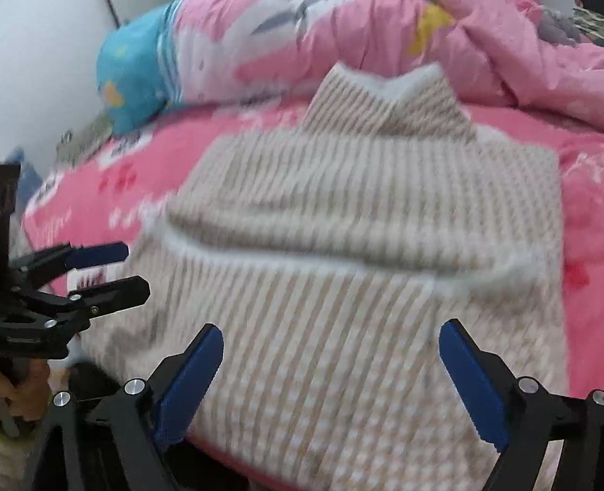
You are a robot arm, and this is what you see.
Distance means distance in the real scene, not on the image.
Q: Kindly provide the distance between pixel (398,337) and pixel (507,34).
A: 48.0 centimetres
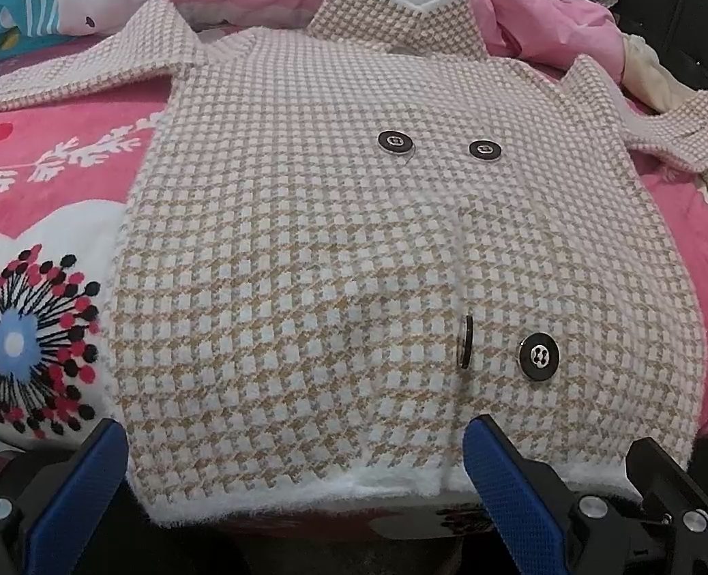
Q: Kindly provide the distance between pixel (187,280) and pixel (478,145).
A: 25.3 centimetres
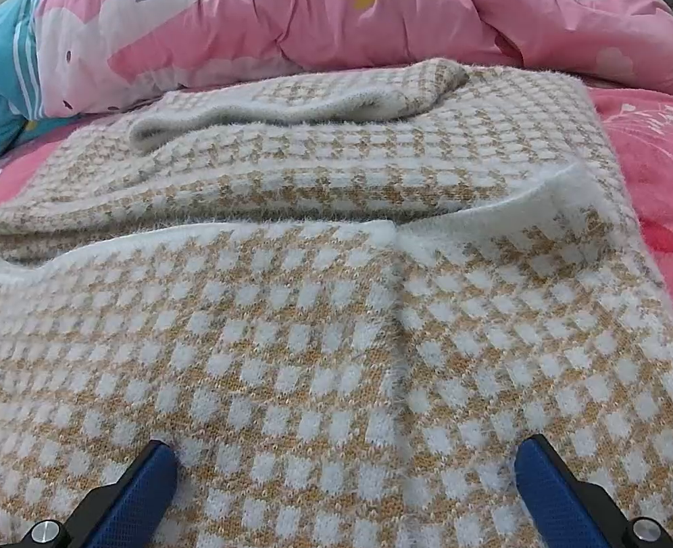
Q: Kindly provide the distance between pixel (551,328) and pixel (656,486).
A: 6.5 centimetres
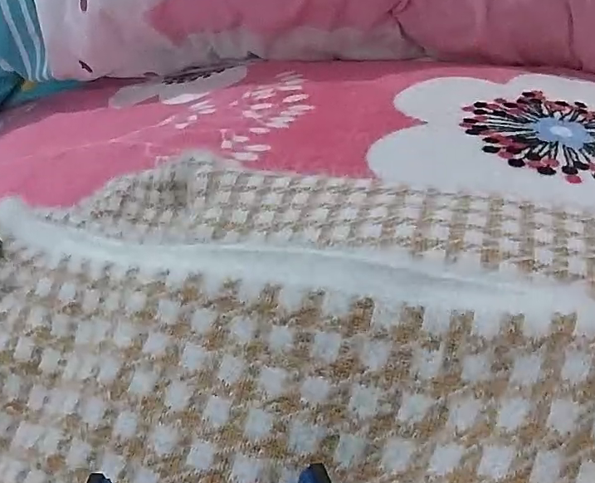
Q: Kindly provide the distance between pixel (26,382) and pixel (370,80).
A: 37.3 centimetres
